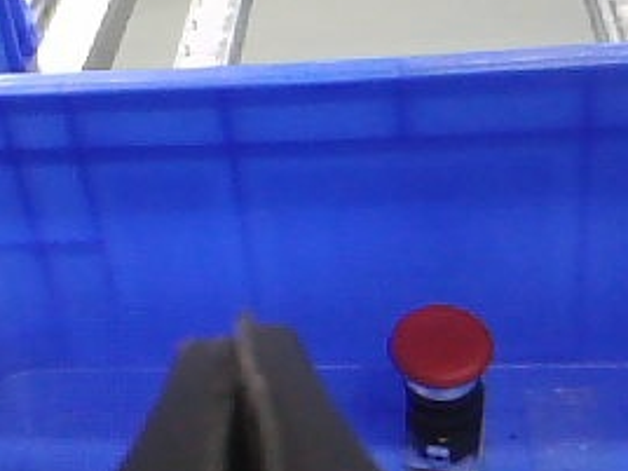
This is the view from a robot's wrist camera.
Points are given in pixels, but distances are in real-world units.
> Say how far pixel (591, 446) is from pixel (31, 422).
244mm.
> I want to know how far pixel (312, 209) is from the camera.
485mm.
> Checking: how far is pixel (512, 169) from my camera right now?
467mm.
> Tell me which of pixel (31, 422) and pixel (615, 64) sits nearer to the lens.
Pixel (615, 64).
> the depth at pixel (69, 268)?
514mm.
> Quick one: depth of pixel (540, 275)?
501mm.
